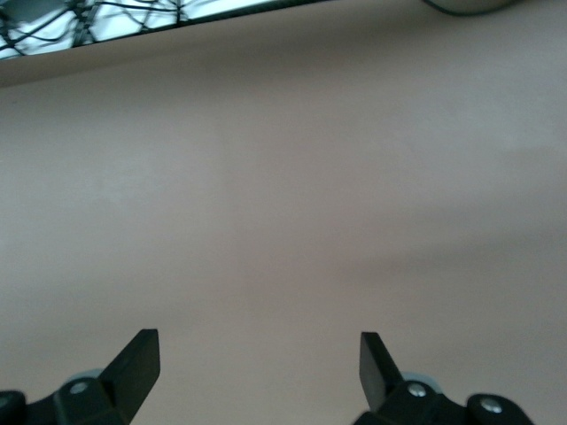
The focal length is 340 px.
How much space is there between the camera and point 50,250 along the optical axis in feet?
1.961

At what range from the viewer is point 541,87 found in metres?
0.556

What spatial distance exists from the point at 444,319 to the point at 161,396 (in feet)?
1.713

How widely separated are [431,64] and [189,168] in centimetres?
43.7

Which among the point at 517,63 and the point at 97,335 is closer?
the point at 517,63

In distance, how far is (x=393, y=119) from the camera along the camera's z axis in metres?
0.566

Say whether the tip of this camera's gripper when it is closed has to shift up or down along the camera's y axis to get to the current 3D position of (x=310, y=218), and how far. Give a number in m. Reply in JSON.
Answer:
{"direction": "up", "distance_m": 0.052}

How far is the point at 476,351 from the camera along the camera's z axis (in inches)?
23.44

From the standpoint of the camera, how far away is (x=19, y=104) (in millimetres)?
577

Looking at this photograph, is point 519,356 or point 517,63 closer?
point 517,63

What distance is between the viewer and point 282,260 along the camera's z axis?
1.934ft

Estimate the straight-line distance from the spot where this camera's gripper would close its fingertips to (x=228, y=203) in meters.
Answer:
0.435

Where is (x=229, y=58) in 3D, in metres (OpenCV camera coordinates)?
(-0.094, -0.256, 0.563)

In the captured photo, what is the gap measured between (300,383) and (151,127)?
516 millimetres

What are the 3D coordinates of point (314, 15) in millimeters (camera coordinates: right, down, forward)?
(46, -323, 554)

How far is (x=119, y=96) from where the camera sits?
0.573 meters

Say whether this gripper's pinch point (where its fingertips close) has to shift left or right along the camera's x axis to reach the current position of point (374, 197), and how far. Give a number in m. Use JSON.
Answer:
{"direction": "right", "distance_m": 0.160}

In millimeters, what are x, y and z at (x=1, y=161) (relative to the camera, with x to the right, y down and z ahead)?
(-491, -90, 586)

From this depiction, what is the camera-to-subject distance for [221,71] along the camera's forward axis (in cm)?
56.5

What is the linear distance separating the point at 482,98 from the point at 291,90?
316mm

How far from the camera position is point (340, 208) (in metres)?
0.580

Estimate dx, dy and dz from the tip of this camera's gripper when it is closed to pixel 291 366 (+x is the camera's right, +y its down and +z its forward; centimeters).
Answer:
(2.2, 21.0, 44.1)

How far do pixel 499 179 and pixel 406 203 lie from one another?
0.160 metres

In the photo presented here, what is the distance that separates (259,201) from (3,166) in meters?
0.448
